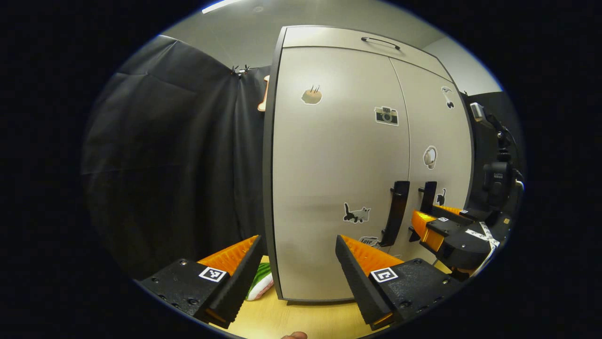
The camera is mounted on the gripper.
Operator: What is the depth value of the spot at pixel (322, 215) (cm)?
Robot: Approximately 25.2 cm
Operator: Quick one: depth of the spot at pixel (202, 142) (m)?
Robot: Approximately 0.602 m
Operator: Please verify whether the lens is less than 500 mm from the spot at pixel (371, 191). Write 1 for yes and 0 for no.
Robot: 1
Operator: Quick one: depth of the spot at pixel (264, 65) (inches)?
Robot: Approximately 32.8 in
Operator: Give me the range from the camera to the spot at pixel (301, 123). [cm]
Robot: Approximately 24.0 cm
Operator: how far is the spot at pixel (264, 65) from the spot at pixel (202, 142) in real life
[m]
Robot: Approximately 0.807 m
